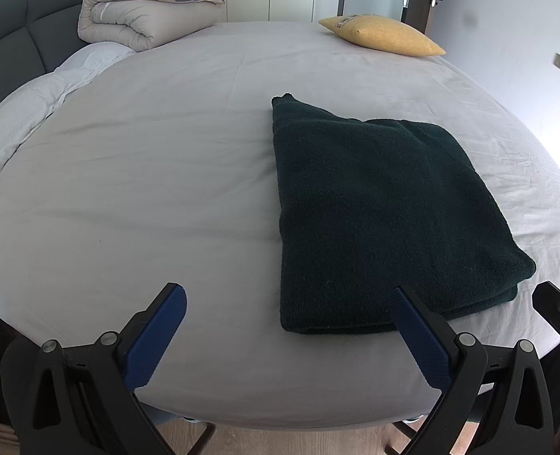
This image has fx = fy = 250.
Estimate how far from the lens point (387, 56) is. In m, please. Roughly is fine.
0.67 m
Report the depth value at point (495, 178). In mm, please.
286 mm
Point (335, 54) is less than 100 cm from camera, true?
Yes
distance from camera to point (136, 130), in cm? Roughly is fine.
36 cm
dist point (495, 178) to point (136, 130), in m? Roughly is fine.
0.62 m
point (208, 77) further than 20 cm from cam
Yes
